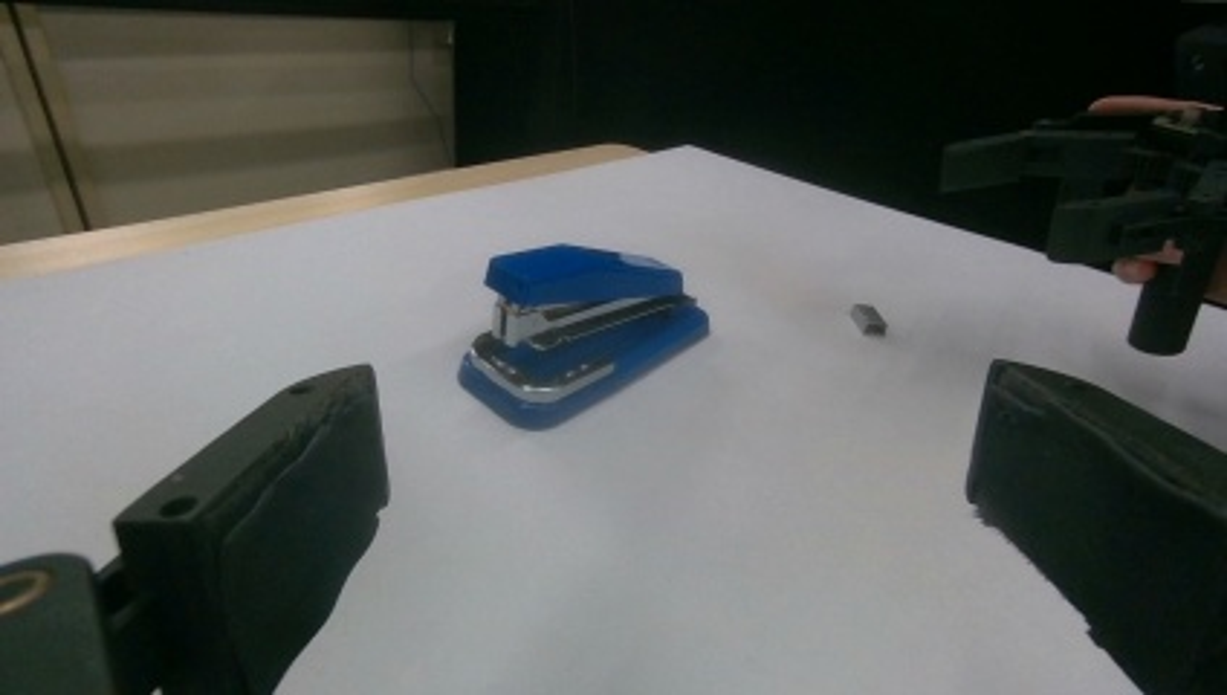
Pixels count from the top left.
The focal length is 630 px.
Query: With the gripper opened to 10cm, will the blue stapler fit between the fingers? Answer yes or no.
Result: Yes
Query: What's the depth of the blue stapler in this frame, in centimetres?
Result: 28.9
